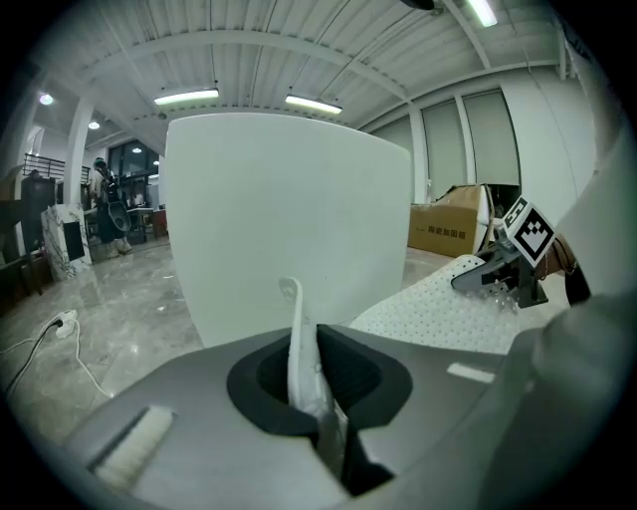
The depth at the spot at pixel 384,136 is 3.0m.
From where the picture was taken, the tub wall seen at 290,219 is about 0.3m away.
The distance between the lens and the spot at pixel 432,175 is 2.3m.
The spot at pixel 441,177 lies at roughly 2.2m from the camera.
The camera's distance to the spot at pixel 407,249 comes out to 1.4m.
